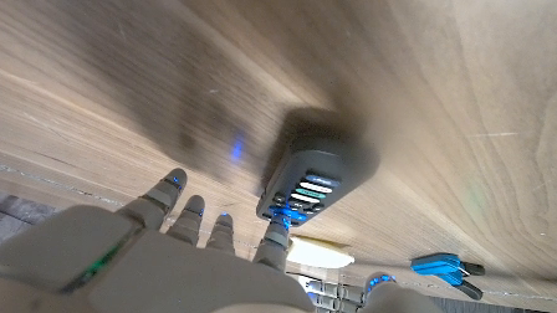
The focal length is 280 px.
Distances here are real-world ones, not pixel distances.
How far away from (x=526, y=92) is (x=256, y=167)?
0.131m

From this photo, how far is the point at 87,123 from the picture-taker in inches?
6.64

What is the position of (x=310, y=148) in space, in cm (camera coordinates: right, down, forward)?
(1.3, -0.3, 12.8)

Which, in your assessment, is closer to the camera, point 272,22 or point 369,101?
point 272,22

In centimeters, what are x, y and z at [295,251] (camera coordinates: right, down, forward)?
(2.1, 12.3, 38.2)

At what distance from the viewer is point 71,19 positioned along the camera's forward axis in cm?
9.9

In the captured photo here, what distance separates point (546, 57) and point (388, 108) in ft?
0.146

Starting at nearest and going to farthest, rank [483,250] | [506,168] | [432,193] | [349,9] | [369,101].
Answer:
[349,9], [369,101], [506,168], [432,193], [483,250]

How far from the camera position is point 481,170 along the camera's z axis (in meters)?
0.156

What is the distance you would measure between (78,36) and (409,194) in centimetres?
20.0

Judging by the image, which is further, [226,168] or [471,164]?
[226,168]

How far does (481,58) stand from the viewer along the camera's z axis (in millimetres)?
97

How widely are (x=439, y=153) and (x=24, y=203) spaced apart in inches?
26.40

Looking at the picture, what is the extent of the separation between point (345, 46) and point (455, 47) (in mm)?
32

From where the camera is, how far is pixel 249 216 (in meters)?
0.318

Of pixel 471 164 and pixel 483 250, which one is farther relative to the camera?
pixel 483 250

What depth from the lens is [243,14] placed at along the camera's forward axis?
0.091 metres

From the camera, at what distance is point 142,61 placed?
11.4cm

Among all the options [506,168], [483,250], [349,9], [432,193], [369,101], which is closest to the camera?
[349,9]

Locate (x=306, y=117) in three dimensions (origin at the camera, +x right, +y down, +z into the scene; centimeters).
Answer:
(1.2, -1.6, 13.4)

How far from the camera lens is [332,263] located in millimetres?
392

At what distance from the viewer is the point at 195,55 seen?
4.26 inches

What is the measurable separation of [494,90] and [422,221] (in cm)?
15.7
